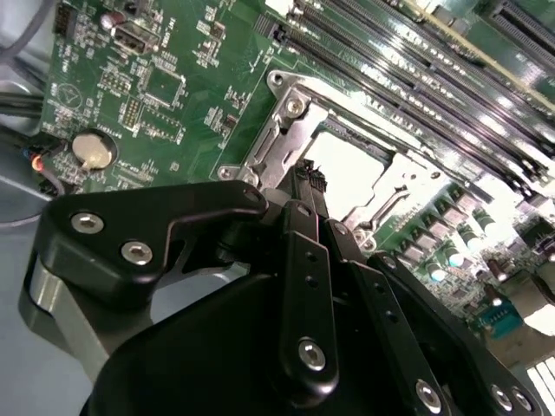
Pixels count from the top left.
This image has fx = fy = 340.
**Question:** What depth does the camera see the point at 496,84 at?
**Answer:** The range from the camera to the point at 496,84 is 15.0 centimetres.

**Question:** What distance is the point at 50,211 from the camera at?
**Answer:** In this image, the depth of the point at 50,211 is roughly 7.0 centimetres.

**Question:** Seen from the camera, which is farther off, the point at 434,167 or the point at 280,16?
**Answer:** Measured from the camera, the farther of the point at 434,167 and the point at 280,16 is the point at 434,167.

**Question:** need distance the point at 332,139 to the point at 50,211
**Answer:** The point at 332,139 and the point at 50,211 are 12.3 centimetres apart.

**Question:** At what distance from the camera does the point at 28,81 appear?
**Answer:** The point at 28,81 is at a depth of 17.6 centimetres.

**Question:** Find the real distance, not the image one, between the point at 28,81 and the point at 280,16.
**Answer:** The distance separating the point at 28,81 and the point at 280,16 is roughly 13.9 centimetres.

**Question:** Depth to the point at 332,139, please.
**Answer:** From the lens, the point at 332,139 is about 16.3 centimetres away.

